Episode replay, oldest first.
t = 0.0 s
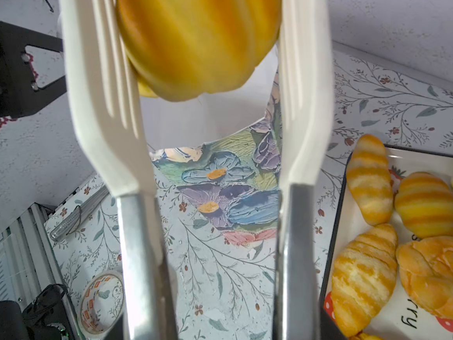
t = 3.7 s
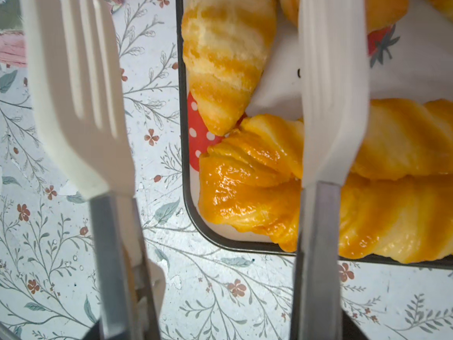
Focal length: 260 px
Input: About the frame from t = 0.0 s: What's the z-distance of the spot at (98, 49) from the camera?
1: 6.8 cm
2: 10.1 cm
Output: 1: 6.8 cm
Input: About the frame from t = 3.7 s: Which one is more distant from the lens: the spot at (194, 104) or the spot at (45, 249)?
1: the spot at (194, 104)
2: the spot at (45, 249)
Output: 2: the spot at (45, 249)
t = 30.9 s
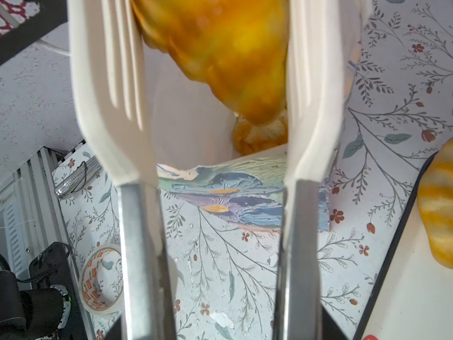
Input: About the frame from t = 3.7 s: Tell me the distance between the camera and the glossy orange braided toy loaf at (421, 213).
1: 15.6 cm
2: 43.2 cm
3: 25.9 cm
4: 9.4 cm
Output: 1: 15.6 cm
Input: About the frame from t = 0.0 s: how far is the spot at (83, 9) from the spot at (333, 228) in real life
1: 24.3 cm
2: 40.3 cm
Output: 2: 40.3 cm
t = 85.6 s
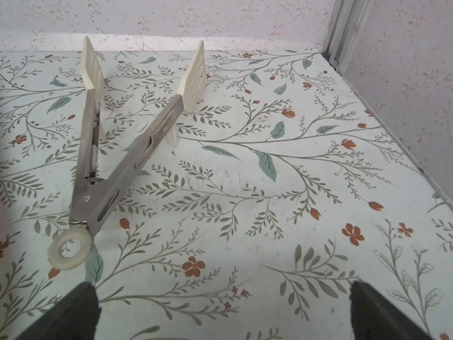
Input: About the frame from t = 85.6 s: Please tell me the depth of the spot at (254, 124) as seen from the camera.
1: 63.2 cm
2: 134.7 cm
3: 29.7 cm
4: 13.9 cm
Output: 3: 29.7 cm
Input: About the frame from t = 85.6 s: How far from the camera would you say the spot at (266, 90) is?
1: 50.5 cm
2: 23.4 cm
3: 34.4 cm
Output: 3: 34.4 cm
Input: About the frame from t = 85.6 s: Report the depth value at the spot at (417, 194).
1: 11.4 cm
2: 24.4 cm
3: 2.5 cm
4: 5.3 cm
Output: 2: 24.4 cm
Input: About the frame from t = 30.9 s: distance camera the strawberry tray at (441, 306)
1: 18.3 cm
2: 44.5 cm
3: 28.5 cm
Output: 3: 28.5 cm
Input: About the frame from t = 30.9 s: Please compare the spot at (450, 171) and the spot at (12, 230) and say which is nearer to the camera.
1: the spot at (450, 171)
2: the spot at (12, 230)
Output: 1: the spot at (450, 171)
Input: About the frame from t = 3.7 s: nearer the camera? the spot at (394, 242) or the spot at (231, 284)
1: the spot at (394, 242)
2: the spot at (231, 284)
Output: 1: the spot at (394, 242)
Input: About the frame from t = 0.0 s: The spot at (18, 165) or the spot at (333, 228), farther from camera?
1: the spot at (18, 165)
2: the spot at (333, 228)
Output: 1: the spot at (18, 165)
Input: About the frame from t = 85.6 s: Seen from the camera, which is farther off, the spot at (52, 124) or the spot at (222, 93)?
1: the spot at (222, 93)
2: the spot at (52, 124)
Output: 1: the spot at (222, 93)
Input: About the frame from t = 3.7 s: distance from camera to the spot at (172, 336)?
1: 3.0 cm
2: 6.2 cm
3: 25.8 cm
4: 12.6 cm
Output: 3: 25.8 cm
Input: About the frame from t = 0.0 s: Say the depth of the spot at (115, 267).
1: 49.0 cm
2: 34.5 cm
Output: 1: 49.0 cm
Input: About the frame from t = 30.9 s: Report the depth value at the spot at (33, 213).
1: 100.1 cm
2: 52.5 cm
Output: 2: 52.5 cm
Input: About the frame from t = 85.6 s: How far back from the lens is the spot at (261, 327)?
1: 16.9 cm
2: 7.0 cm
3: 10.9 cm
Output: 1: 16.9 cm
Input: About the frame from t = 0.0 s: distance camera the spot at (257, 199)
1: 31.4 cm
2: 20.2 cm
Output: 1: 31.4 cm
